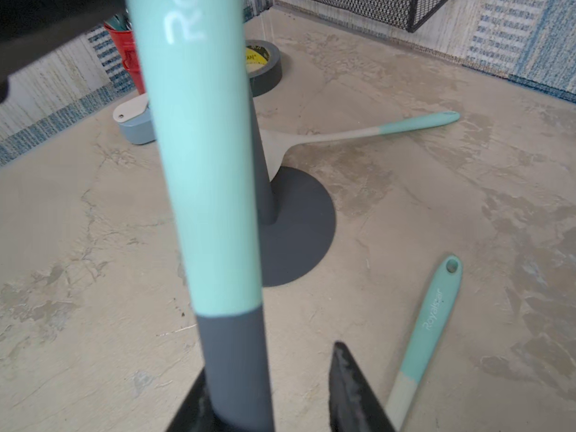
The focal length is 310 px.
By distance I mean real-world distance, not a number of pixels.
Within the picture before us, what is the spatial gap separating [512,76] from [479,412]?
425 millimetres

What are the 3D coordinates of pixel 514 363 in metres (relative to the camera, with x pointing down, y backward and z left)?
(0.102, -0.250, -0.170)

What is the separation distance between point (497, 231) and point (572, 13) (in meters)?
0.283

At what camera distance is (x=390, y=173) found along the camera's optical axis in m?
0.357

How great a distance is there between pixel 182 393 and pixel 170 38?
276 mm

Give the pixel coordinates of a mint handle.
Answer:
[196,154]

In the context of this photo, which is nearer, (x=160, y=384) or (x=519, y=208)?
(x=160, y=384)

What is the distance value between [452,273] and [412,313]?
49mm

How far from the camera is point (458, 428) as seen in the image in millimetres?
233

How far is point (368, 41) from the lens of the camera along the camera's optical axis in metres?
0.516

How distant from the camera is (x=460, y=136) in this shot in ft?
1.237

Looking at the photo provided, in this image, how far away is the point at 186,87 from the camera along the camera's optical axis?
4.4cm

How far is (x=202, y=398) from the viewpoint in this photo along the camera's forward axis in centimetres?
7.6

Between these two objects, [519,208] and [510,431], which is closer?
[510,431]

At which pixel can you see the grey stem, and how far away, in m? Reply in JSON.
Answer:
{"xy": [236, 371], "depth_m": 0.065}

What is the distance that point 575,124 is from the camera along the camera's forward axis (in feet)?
1.211

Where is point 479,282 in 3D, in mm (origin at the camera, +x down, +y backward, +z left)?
(53, -284, -166)

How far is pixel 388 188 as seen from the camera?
1.137ft

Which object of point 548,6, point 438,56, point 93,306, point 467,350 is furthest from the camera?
point 438,56
